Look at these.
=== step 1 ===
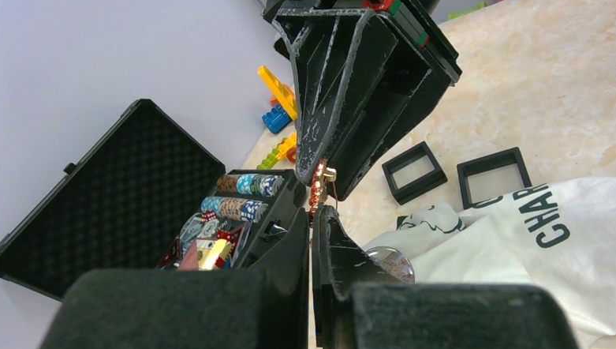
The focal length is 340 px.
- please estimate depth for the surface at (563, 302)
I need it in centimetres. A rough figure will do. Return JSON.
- {"value_cm": 26}
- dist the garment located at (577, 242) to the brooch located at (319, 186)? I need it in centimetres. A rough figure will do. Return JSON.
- {"value_cm": 24}
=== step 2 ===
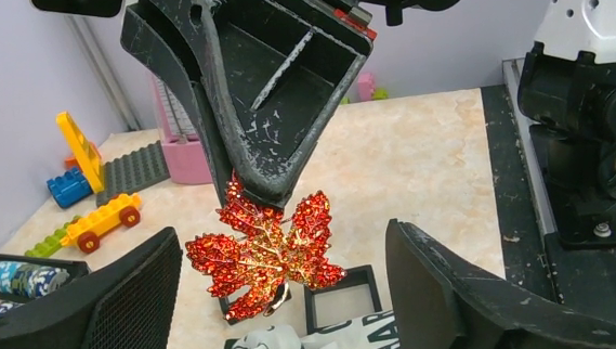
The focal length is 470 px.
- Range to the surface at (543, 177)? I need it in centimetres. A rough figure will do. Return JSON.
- {"value_cm": 51}
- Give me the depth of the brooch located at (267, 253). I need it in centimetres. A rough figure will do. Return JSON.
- {"value_cm": 14}
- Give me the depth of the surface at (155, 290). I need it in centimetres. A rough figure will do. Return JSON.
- {"value_cm": 11}
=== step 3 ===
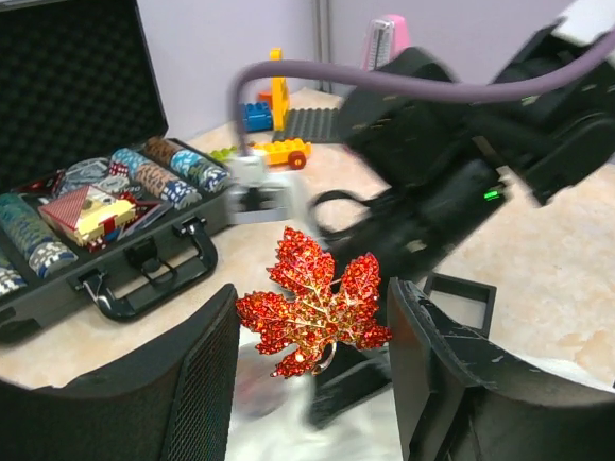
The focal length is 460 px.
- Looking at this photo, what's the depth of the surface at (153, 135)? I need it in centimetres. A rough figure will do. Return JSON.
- {"value_cm": 70}
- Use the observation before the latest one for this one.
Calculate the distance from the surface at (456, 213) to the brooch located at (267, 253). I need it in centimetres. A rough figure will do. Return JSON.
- {"value_cm": 42}
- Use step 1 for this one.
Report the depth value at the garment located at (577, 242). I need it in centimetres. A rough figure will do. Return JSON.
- {"value_cm": 26}
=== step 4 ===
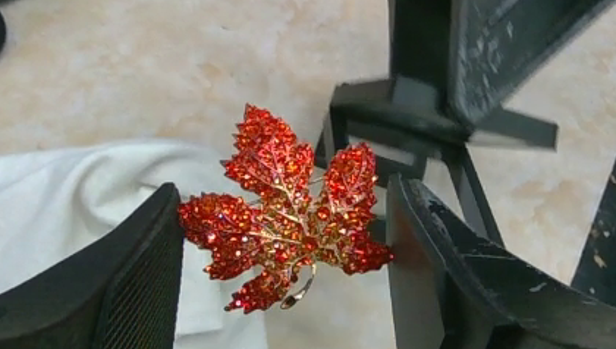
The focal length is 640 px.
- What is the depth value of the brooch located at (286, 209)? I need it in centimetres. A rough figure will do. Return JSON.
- {"value_cm": 14}
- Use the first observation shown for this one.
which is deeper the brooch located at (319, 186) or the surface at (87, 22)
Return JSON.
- {"value": "surface at (87, 22)"}
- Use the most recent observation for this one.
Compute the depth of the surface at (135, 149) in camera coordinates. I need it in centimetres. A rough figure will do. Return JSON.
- {"value_cm": 29}
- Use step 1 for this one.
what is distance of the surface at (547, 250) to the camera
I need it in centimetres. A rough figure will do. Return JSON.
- {"value_cm": 28}
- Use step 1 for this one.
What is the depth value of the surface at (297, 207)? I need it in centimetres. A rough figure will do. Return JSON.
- {"value_cm": 56}
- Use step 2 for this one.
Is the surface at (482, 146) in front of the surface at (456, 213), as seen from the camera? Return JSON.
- {"value": false}
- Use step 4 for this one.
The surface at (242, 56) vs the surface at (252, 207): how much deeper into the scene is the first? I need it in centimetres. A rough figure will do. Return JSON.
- {"value_cm": 34}
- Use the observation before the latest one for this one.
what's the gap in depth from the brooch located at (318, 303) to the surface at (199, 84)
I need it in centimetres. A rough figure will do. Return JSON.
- {"value_cm": 67}
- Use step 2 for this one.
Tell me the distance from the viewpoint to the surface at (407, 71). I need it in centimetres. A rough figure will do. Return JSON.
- {"value_cm": 81}
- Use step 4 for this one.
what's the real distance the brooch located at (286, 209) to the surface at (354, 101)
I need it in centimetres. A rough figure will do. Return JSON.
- {"value_cm": 12}
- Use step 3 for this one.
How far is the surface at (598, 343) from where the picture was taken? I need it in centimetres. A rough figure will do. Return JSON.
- {"value_cm": 41}
